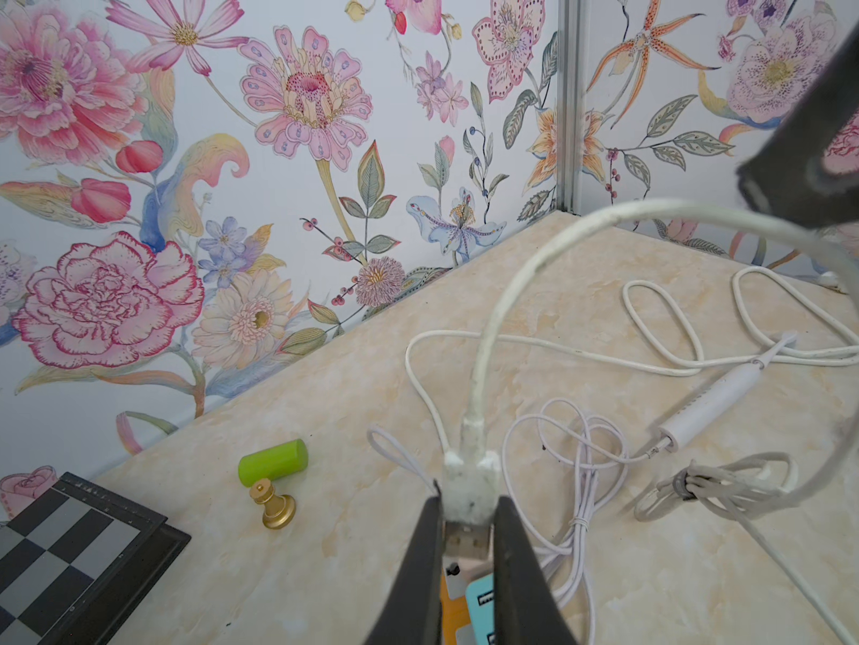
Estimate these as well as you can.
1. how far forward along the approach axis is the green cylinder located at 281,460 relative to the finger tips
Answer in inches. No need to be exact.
8 in ahead.
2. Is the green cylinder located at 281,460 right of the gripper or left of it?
Left!
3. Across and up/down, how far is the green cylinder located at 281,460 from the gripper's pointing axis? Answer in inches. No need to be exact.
It's 7 in to the left and 8 in down in the gripper's frame.
